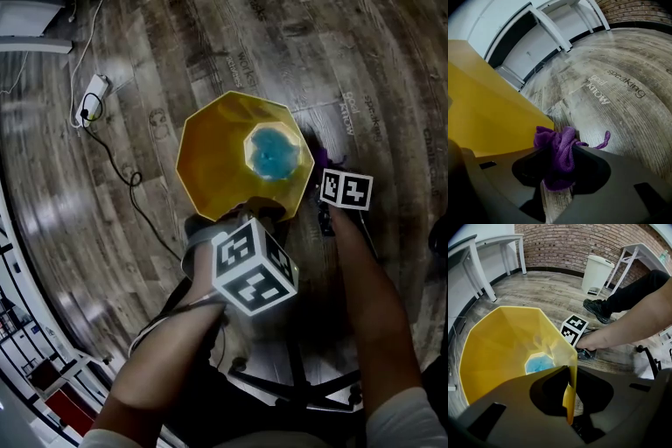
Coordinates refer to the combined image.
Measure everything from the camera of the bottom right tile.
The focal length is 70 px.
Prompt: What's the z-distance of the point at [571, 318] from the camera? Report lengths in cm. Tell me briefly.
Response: Roughly 20.0 centimetres.

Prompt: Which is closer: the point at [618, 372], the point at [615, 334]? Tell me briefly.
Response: It looks like the point at [615, 334] is nearer.

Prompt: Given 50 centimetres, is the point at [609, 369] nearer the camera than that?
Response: Yes.

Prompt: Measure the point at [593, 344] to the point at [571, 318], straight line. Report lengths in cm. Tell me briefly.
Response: Estimated: 10.7 centimetres.

